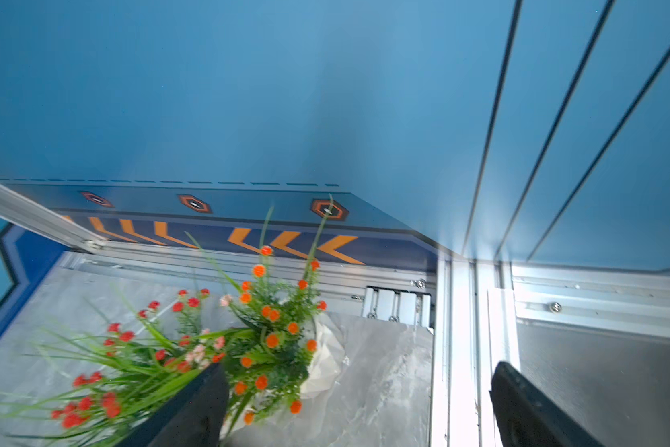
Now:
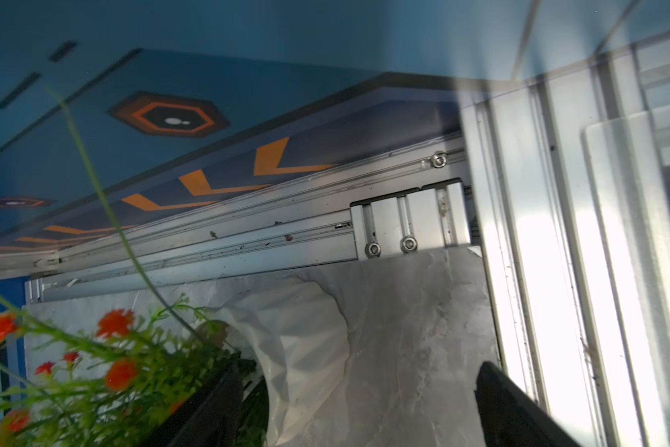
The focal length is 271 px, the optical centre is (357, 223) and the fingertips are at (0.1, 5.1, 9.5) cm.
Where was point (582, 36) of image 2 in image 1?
[489, 249]
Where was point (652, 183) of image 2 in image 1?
[512, 323]
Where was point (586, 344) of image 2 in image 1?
[477, 403]
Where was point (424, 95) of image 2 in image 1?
[425, 246]
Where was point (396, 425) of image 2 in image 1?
[356, 432]
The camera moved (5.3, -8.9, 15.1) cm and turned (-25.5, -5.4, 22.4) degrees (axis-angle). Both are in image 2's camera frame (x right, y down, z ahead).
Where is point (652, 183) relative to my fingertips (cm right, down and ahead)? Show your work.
In image 1: (512, 323)
Lens distortion: small
Corrected for the turn = (512, 323) rotated by (25.5, 5.4, -22.4) degrees = (550, 129)
Parallax in x = 550 − 652 = -102 px
Pixels from centre = 550 − 357 = 193 px
Depth = (focal length × move right − pixels from centre × move ahead) ÷ parallax = (271 × 5.3 − 193 × 15.1) ÷ (-102) = (1436.3 − 2914.3) ÷ (-102) = -1478 ÷ (-102) = 14.5 cm
Right of the camera ≈ 15.8 cm
Down from the camera ≈ -1.9 cm
From the fingertips = (right, down, depth) − fingertips = (15.8, -1.9, 14.5) − (0.1, 5.1, 9.5) = (15.7, -7.0, 5.0) cm
Between the fingers? no
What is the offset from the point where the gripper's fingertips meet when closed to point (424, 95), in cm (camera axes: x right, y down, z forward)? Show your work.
In image 1: (425, 246)
Lens distortion: small, but non-square pixels can throw off triangulation
Depth ≈ 15.0 cm
Right of the camera ≈ 3.7 cm
Down from the camera ≈ -6.6 cm
From the fingertips = (right, down, depth) − fingertips = (3.7, -6.6, 15.0) − (0.1, 5.1, 9.5) = (3.6, -11.7, 5.5) cm
Between the fingers? no
